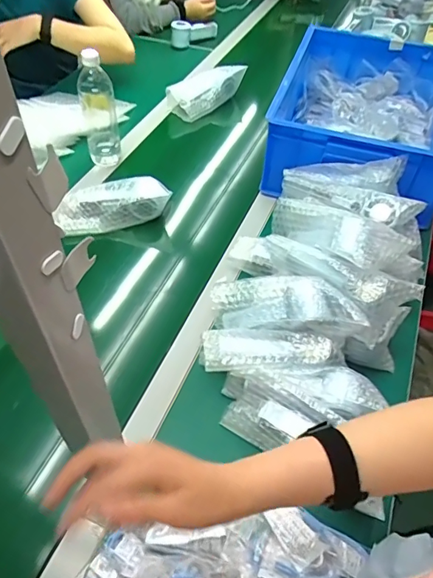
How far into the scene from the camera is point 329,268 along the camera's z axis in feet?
2.02

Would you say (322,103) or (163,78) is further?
(163,78)

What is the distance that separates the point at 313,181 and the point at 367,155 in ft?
0.38

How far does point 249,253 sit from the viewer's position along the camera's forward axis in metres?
0.77

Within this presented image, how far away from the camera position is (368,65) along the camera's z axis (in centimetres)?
104.9

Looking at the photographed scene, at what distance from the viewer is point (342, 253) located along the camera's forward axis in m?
0.60

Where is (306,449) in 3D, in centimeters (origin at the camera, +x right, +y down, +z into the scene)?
(7.2, 12.8, 35.8)

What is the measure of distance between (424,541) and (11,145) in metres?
0.51

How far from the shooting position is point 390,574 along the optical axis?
0.43 meters

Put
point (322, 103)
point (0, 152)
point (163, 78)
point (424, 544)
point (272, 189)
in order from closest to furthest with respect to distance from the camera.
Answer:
point (0, 152) < point (424, 544) < point (272, 189) < point (322, 103) < point (163, 78)

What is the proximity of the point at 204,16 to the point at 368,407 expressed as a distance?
1381 mm

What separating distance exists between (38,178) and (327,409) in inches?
17.34

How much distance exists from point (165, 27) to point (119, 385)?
116.2 centimetres

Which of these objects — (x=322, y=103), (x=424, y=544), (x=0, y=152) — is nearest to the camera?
(x=0, y=152)

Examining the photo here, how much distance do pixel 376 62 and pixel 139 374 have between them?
88.9cm

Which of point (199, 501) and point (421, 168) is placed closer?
point (199, 501)

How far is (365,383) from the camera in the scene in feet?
1.85

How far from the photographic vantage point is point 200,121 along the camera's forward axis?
1142 mm

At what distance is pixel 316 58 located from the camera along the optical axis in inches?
41.51

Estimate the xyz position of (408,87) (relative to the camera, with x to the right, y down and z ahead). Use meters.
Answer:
(0.440, -0.463, 1.035)

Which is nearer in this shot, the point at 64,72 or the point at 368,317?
the point at 368,317

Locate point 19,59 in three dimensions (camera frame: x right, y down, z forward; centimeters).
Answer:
(-49.8, -57.7, 113.7)

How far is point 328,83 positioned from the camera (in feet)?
3.56
